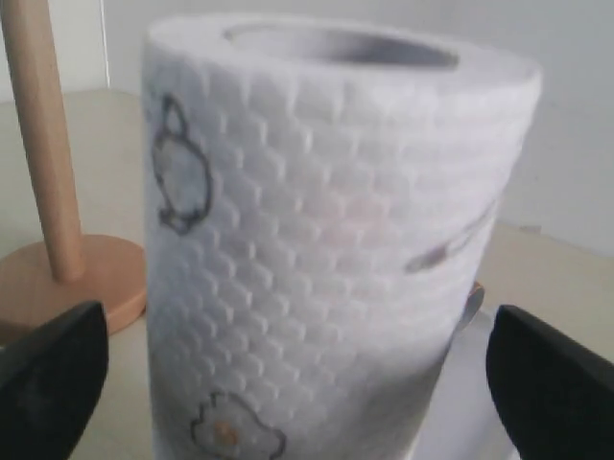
Relative to the gripper's fingertips, the roll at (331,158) is positioned 4 mm right, 55 mm up and 33 mm back.
